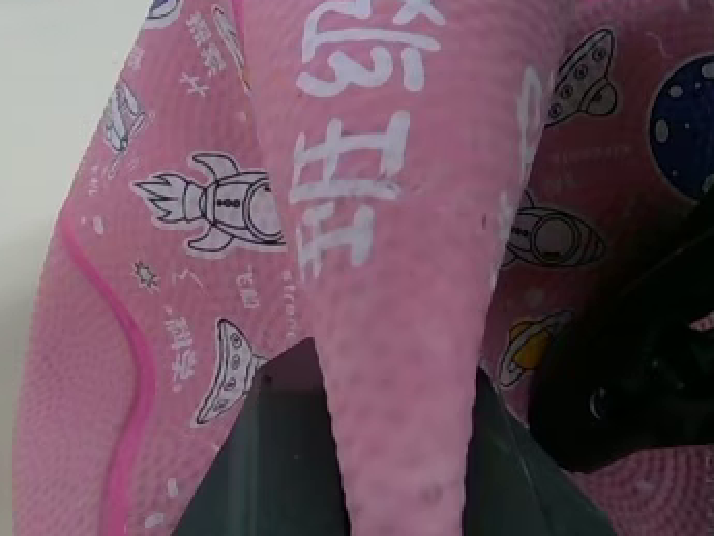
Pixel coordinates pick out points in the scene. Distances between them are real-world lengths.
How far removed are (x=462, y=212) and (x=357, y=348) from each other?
14mm

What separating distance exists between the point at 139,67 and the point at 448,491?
91mm

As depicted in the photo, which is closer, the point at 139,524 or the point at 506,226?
the point at 506,226

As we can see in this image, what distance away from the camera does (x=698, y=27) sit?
0.131 meters

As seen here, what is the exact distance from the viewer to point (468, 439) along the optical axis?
0.065 metres

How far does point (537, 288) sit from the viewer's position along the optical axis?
134 mm

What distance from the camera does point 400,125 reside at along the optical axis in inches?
2.76

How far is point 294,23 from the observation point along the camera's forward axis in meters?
0.081

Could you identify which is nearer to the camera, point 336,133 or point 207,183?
point 336,133

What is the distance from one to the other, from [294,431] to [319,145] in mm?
25

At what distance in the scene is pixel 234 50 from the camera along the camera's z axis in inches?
4.45

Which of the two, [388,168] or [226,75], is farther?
[226,75]

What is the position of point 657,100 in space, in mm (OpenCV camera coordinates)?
(47, -26, 134)

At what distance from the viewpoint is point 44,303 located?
0.151 meters

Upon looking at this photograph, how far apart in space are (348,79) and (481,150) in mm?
14

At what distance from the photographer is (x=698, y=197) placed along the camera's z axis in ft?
0.445

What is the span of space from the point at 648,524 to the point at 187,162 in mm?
95

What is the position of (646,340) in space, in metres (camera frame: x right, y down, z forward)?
(0.042, 0.011, 0.125)

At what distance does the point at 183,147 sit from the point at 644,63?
73 mm

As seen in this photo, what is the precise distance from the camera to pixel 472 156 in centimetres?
7.0

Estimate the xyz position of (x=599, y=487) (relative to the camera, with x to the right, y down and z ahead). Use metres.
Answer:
(0.040, 0.037, 0.142)
